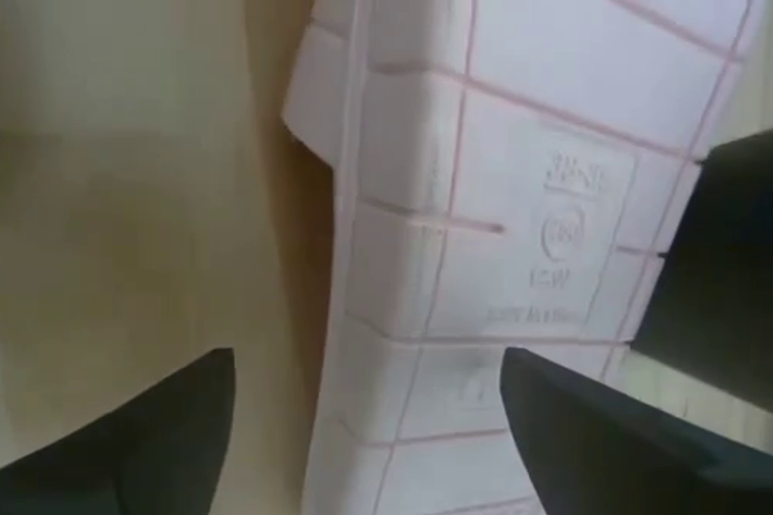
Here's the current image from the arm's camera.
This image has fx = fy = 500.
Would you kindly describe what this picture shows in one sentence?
Two dark gripper fingers are close to a pale pinkish-white molded object with reddish grid lines and raised markings, with a dark object to the right and a light wood-toned surface around them.
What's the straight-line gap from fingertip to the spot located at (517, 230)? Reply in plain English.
Distance from the claw tips to the spot located at (517, 230) is estimated at 0.042 m.
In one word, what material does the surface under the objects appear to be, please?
Wood
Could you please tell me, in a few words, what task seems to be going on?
Reaching for a pale molded object
